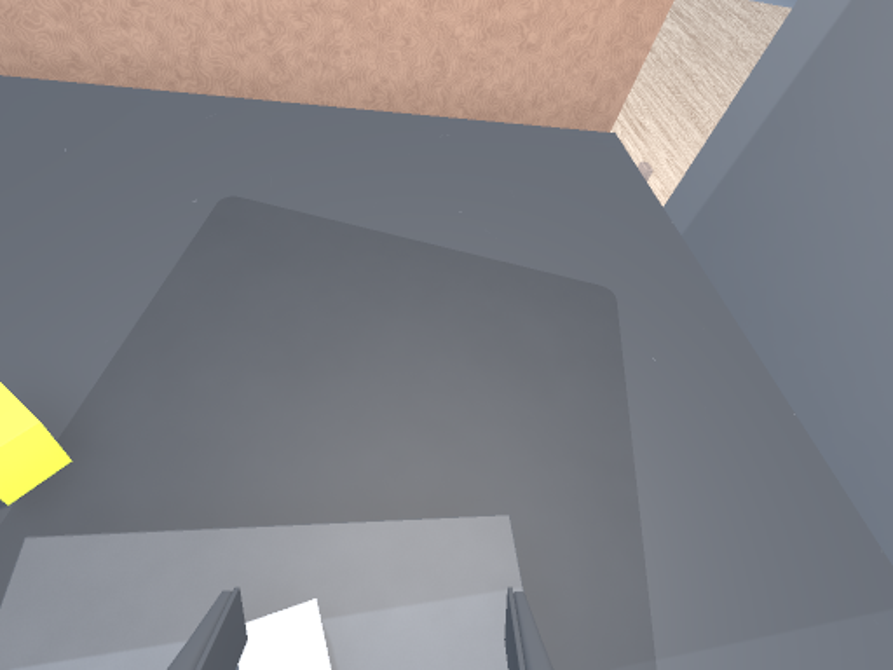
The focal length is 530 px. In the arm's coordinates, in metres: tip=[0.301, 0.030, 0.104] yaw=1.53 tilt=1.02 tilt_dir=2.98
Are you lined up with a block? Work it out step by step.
Block: pixel (286, 641)
Where the gripper would land if it went straight down: (351, 664)
Offset right in the picture: about -0.026 m
Offset up in the picture: about 0.005 m
Picture right, in the arm's axes = (cos(yaw), sin(yaw)) = (cos(1.53), sin(1.53)) = (0.041, 0.999)
Picture up, in the arm's axes = (-sin(yaw), cos(yaw)) = (-0.999, 0.041)
Move = offset right * picture right + offset up * picture up = -0.026 * (0.041, 0.999) + 0.005 * (-0.999, 0.041) = (-0.006, -0.026) m
Goal = tip + move = (0.301, 0.030) + (-0.006, -0.026) = (0.295, 0.004) m
Length of the move = sqrt((-0.006)^2 + (-0.026)^2) = 0.027 m
Lined up (within 0.02 m)? 0.027 >= 0.02, so no
